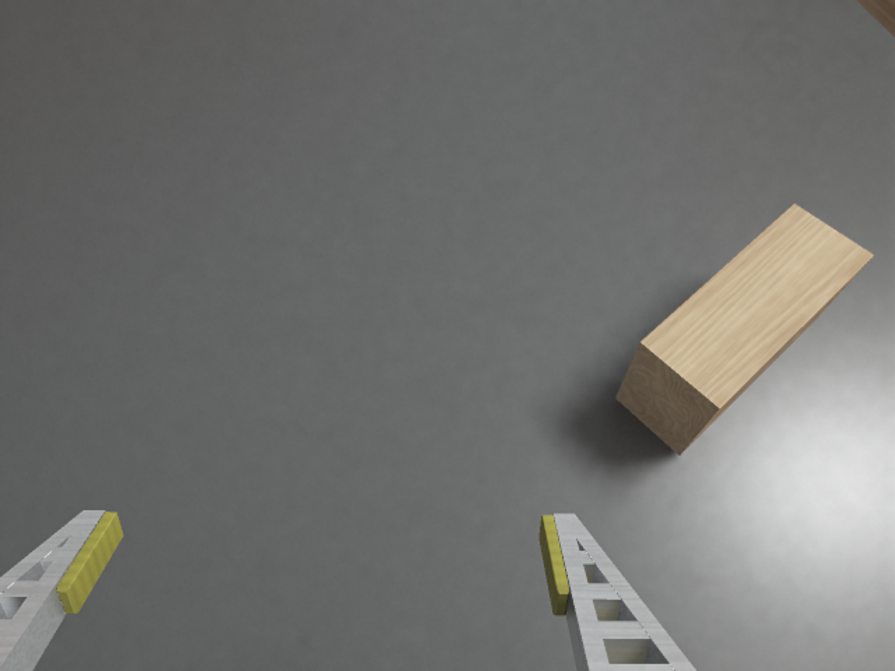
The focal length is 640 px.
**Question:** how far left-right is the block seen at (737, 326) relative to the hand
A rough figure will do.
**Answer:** Right by 127 mm.

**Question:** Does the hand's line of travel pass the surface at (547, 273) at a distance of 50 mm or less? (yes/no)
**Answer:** No.

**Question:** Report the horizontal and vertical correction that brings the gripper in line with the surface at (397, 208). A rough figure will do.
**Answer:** Right by 1 mm, up by 1 mm.

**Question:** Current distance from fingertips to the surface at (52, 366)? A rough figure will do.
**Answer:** 226 mm.

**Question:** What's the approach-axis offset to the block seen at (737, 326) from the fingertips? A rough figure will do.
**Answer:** 101 mm.

